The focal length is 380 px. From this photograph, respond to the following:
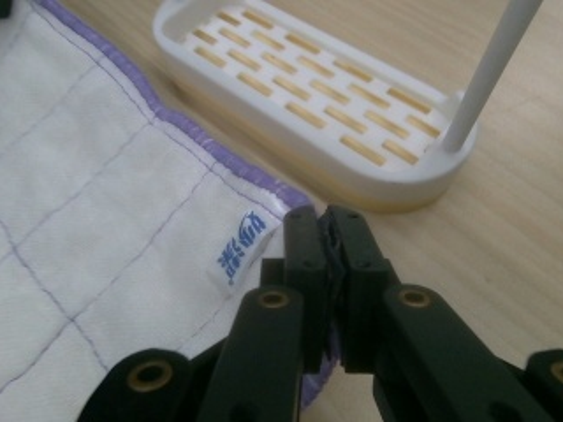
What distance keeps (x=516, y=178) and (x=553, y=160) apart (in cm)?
2.1

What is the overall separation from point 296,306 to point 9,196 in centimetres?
17.3

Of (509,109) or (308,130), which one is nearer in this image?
(308,130)

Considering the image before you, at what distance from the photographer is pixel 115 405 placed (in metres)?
0.050

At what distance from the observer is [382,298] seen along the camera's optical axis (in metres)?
0.072

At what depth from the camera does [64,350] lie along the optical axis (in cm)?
14.5

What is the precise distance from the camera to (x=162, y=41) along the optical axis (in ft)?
0.611

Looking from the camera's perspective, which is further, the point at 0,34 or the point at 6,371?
the point at 0,34

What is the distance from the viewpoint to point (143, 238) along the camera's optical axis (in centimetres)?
16.2

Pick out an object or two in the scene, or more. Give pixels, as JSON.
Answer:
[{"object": "small blue-printed label", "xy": [241, 247]}]

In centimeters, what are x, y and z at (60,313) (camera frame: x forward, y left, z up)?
(15.2, 8.8, -4.1)

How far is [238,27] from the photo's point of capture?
0.206m

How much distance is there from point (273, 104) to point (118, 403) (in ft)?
0.442

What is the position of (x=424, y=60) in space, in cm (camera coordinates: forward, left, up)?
(20.3, -7.7, 8.1)

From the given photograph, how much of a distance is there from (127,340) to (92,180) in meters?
0.076

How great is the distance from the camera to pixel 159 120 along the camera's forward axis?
6.83 inches

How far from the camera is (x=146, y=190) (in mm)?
169

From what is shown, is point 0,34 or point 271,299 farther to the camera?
point 0,34
